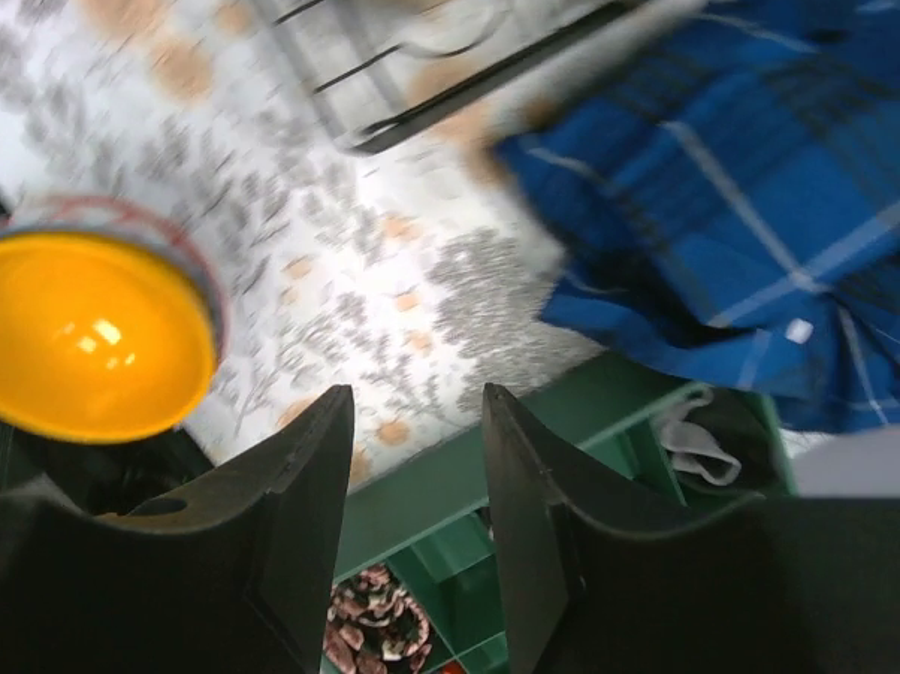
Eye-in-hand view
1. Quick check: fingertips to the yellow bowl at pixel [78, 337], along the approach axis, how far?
0.093 m.
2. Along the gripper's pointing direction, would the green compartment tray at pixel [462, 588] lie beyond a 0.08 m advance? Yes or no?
No.
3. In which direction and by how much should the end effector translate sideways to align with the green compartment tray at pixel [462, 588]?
0.031 m right.
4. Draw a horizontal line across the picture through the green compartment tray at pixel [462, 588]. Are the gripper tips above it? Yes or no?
Yes.
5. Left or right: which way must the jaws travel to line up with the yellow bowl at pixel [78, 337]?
Left.
